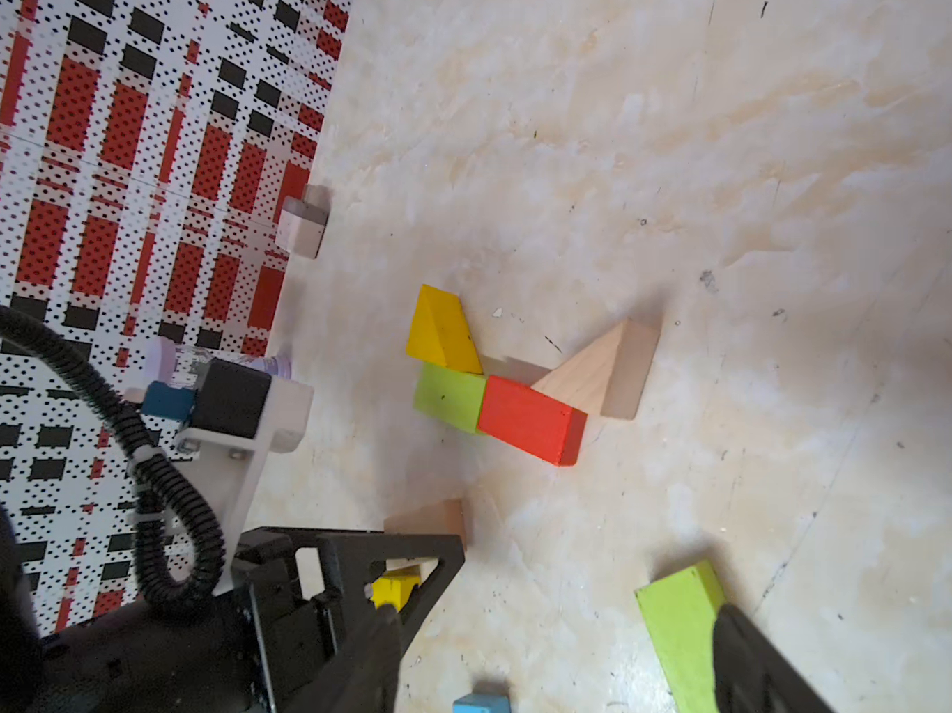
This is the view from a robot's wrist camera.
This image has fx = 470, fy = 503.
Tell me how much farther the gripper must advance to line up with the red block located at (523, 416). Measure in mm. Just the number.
141

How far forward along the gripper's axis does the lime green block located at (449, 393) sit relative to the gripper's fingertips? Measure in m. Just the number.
0.179

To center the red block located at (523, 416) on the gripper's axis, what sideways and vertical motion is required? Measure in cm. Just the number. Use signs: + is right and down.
-1.3, 3.8

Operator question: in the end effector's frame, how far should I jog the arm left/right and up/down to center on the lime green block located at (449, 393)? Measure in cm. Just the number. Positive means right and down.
-5.9, 4.6

